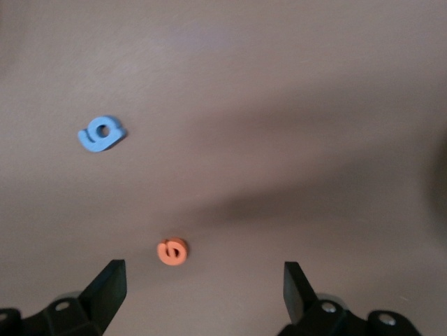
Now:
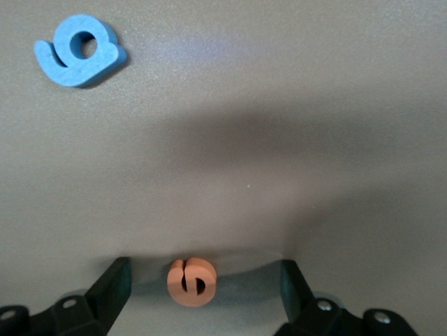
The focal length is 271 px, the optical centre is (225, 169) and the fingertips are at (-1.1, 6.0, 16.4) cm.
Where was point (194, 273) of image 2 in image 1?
[172, 246]
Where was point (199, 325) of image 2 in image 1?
[180, 276]
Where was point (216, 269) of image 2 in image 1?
[185, 242]
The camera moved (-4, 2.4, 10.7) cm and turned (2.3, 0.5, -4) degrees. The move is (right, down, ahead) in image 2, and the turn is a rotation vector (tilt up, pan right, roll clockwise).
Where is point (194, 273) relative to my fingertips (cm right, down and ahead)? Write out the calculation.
In image 1: (172, 246)
Lens distortion: small
Without the rotation = (172, 246) rotated by (-2.3, -0.5, 4) degrees = (163, 254)
Shift in x = 163 - 194 = -31 px
Pixels from centre = 163 - 225 = -62 px
Depth = (focal length * move right - pixels from centre * move ahead) / shift = (271 * (-4) - (-62) * 10.7) / (-31) = (-1084 - (-663.4)) / (-31) = -420.6 / (-31) = 13.6 cm
Right of the camera = (x - centre x) * depth / focal length = (194 - 225) * 13.6 / 271 = -1.6 cm
Down from the camera = (y - centre y) * depth / focal length = (273 - 169) * 13.6 / 271 = 5.2 cm
From the fingertips = (right, down, depth) - fingertips = (-1.6, 5.2, 13.6) - (-1.1, 6.0, 16.4) = (-0.5, -0.8, -2.8) cm
If I closed now, would that point be between the fingertips? maybe
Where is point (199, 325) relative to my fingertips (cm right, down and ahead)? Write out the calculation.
In image 1: (180, 276)
Lens distortion: small
Without the rotation = (180, 276) rotated by (-2.3, -0.5, 4) degrees = (169, 285)
Shift in y = 285 - 325 = -40 px
Pixels from centre = 285 - 169 = 116 px
Depth = (focal length * move down - pixels from centre * move ahead) / shift = (271 * 2.4 - 116 * 10.7) / (-40) = (650.4 - 1241.2) / (-40) = -590.8 / (-40) = 14.8 cm
Right of the camera = (x - centre x) * depth / focal length = (199 - 225) * 14.8 / 271 = -1.4 cm
Down from the camera = (y - centre y) * depth / focal length = (325 - 169) * 14.8 / 271 = 8.5 cm
From the fingertips = (right, down, depth) - fingertips = (-1.4, 8.5, 14.8) - (-1.1, 6.0, 16.4) = (-0.3, 2.5, -1.6) cm
If I closed now, would that point be between the fingertips? no
